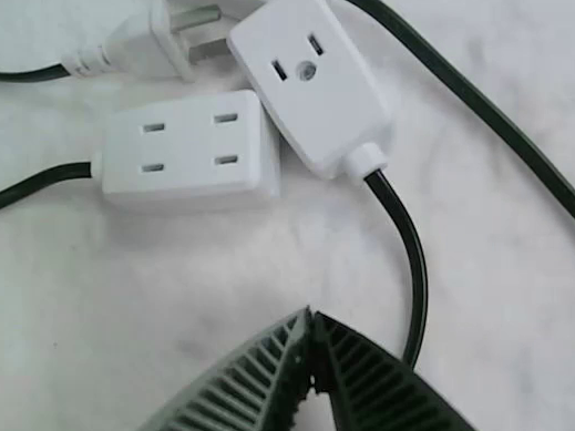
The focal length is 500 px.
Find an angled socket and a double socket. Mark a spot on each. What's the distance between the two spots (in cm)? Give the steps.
Angled socket: pixel (309, 73), depth ≈ 13.7 cm
Double socket: pixel (192, 151), depth ≈ 13.7 cm
Offset in the image plane ≈ 3.8 cm
Depth offset = 13.7 − 13.7 = 0.0 cm
Total distance = √(offset in the image plane² + depth offset²) = √(3.8² + 0.0²) = 3.8 cm
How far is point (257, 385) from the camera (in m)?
0.097
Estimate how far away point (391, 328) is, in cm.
14.0
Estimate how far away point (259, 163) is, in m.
0.135
